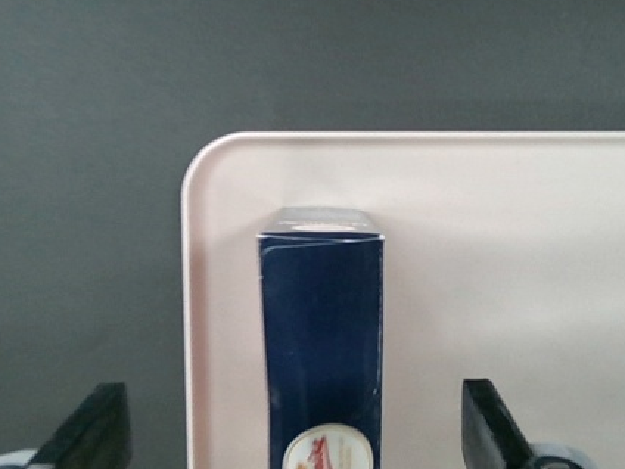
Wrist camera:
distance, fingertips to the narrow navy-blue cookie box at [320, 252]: 50 mm
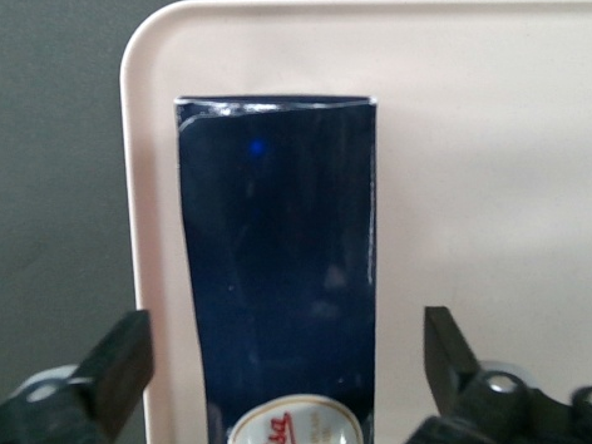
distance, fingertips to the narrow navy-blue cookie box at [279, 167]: 49 mm
